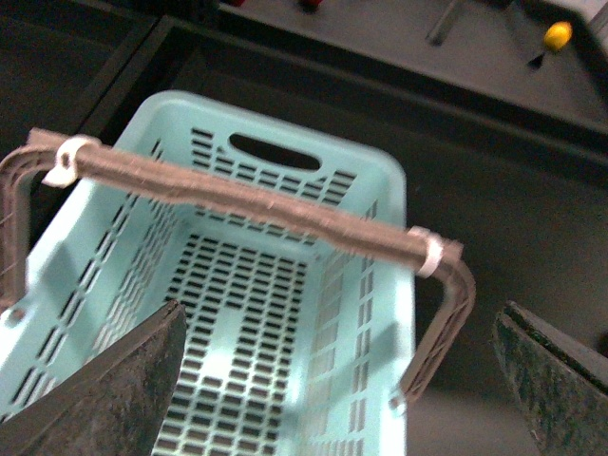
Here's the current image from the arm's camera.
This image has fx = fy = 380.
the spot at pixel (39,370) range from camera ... 257 mm.
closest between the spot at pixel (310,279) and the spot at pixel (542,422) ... The spot at pixel (542,422).
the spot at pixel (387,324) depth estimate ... 301 mm.
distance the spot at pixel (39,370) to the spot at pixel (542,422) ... 296 mm.
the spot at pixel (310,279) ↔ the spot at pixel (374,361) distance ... 224 mm.
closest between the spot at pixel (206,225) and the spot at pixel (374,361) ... The spot at pixel (374,361).
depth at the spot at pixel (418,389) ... 249 mm.
